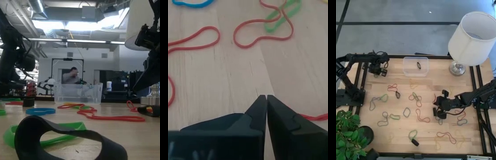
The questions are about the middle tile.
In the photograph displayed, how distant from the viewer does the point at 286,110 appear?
0.078 metres

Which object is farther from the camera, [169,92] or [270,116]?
[169,92]

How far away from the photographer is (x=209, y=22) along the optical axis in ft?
0.666

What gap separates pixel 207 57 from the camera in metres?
0.181

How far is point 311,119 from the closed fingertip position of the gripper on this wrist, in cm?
7.0

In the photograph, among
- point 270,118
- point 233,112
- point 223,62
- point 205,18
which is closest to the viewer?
point 270,118

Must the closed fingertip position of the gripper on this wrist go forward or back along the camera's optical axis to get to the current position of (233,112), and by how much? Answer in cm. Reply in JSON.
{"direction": "forward", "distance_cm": 4.4}

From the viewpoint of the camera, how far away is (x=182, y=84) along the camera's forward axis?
0.166 meters

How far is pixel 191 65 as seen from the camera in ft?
0.577

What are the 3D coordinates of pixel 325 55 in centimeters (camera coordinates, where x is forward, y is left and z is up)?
(18.1, -9.9, 3.2)

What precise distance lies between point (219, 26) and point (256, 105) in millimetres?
153

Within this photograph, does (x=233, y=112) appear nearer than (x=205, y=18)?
Yes

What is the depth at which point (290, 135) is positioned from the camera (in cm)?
6.1

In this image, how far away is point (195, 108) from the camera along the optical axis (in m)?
0.155

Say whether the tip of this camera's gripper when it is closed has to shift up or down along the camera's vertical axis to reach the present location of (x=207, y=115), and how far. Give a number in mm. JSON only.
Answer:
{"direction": "down", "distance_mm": 19}

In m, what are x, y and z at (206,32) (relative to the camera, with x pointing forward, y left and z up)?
(0.196, 0.056, 0.064)

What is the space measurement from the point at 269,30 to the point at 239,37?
1.62 inches

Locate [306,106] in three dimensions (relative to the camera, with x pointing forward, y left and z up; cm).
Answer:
(15.4, -6.3, -2.9)

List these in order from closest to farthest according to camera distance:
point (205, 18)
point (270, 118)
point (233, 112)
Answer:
1. point (270, 118)
2. point (233, 112)
3. point (205, 18)

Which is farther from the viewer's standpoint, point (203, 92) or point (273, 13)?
point (273, 13)

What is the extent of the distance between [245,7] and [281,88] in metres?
0.135

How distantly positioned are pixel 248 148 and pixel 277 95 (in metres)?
0.130

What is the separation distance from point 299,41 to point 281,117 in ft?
0.482

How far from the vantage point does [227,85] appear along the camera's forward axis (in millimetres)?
165

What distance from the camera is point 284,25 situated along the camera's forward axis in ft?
0.657

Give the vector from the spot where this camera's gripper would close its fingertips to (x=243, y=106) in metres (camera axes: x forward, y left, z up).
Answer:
(0.047, 0.019, -0.010)

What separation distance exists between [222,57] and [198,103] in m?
0.062
